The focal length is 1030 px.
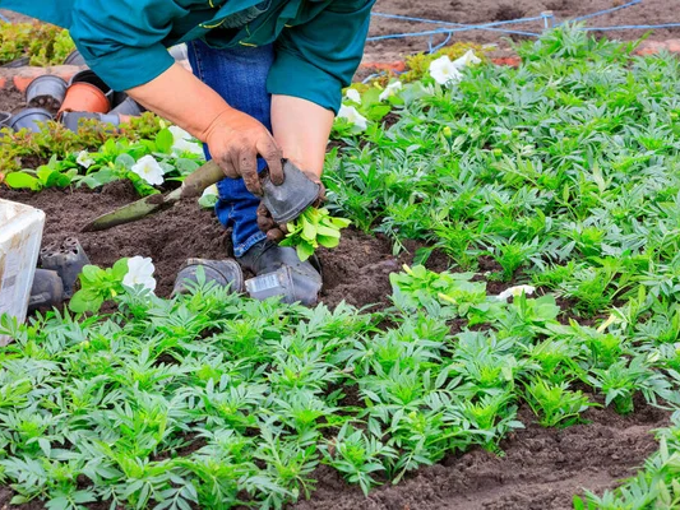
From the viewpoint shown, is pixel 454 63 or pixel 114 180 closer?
pixel 114 180

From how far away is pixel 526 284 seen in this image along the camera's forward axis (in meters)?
3.09

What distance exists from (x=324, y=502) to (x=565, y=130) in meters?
2.13

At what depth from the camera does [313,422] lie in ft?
7.81

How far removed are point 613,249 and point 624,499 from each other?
116 centimetres

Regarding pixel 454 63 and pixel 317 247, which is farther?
pixel 454 63

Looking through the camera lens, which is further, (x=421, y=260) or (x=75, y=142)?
(x=75, y=142)

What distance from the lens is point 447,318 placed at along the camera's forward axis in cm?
279

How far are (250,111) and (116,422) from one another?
129 centimetres

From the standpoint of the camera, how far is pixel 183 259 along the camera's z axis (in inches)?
134

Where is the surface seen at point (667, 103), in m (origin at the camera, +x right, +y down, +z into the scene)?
(1.31, -0.60, 4.11)

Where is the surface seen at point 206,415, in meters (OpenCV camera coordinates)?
(-0.31, 0.37, 2.39)

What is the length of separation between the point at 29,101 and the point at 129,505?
3111mm

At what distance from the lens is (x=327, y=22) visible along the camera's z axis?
3202mm

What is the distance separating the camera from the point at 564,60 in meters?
4.64

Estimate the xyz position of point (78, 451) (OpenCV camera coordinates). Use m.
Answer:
(-0.59, 0.44, 2.33)

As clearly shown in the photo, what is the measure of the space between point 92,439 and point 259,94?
1.37 meters

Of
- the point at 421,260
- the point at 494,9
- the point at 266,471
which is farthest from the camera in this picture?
the point at 494,9

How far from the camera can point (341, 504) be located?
2.20 m

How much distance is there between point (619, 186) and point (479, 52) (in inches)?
65.6

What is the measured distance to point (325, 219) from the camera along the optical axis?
3.05 metres

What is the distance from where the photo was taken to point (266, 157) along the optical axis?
2831mm

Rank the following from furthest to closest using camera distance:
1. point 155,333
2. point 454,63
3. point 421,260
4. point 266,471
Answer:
point 454,63 → point 421,260 → point 155,333 → point 266,471
